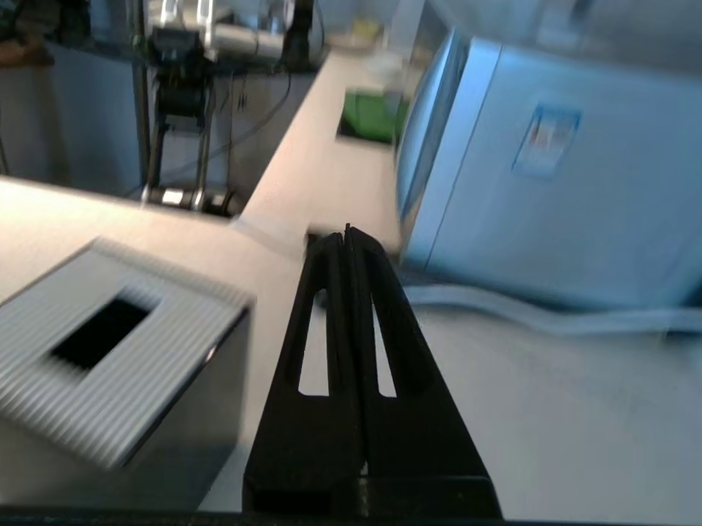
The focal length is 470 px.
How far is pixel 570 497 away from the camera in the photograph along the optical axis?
404mm

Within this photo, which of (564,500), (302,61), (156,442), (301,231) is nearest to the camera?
(156,442)

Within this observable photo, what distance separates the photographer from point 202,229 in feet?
1.981

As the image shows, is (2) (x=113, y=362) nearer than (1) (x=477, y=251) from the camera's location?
Yes

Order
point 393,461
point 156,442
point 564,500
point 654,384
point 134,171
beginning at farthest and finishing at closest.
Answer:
1. point 134,171
2. point 654,384
3. point 564,500
4. point 156,442
5. point 393,461

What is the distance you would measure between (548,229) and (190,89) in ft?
3.609

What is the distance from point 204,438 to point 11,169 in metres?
2.047

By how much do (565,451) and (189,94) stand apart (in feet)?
4.094

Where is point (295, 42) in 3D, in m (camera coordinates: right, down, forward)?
(-0.163, -0.645, 1.368)

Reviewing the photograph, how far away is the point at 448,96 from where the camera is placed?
502 millimetres

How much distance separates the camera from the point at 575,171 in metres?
0.505

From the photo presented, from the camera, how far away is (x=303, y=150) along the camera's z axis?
87.2cm

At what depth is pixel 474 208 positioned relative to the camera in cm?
53.1

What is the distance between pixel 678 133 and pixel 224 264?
0.488 meters

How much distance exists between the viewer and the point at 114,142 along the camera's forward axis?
5.524 ft

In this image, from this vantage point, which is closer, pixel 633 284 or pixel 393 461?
pixel 393 461

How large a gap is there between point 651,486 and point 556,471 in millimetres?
84

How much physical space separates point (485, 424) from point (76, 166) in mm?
1858

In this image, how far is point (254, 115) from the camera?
159.1 centimetres

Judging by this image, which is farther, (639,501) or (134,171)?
(134,171)

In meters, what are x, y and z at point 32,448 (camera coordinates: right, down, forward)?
(-0.159, 0.093, 0.220)

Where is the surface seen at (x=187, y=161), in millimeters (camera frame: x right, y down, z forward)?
(-543, -337, 1522)

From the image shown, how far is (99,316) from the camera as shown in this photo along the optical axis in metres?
0.268
